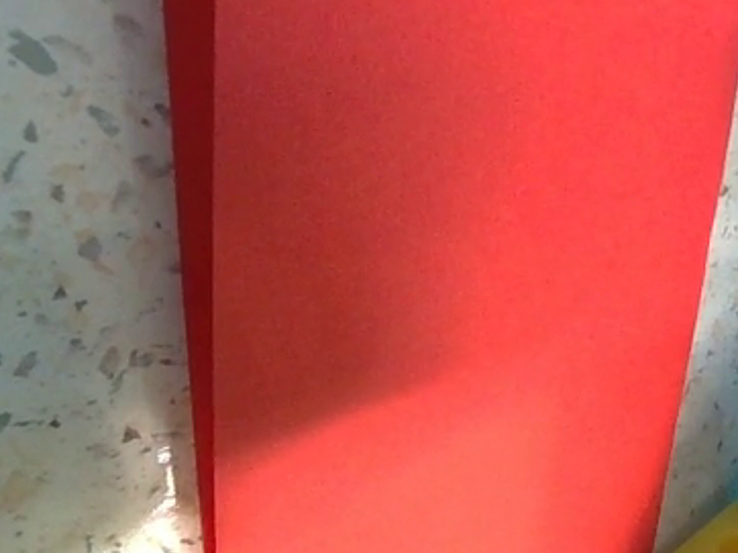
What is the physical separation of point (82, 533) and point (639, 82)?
0.109 meters

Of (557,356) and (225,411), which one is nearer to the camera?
(225,411)

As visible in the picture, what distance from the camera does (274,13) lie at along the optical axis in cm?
9.8

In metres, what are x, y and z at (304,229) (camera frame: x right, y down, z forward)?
(-0.008, -0.006, 0.106)

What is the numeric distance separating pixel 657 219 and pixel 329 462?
0.075m

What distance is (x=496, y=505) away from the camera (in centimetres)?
13.6

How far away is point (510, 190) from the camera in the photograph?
12.2cm

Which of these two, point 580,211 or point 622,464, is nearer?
point 580,211

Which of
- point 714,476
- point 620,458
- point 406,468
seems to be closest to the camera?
point 406,468

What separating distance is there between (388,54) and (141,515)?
0.068 m

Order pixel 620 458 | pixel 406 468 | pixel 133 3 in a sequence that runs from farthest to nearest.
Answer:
pixel 620 458
pixel 406 468
pixel 133 3

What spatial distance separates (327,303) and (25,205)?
0.038 metres

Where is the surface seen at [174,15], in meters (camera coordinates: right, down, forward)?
(-0.022, -0.030, 0.096)

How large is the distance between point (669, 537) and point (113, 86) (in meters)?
0.149

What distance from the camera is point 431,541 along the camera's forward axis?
129 mm

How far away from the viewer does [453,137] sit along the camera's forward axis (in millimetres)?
115

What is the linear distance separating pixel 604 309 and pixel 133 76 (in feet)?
0.285

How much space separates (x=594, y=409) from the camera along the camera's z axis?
14.4 cm

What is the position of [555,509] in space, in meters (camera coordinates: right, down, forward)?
(0.035, 0.044, 0.144)

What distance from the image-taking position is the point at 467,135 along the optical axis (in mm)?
116

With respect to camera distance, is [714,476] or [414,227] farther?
[714,476]

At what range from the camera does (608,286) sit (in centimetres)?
13.9

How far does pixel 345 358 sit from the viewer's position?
0.113 meters
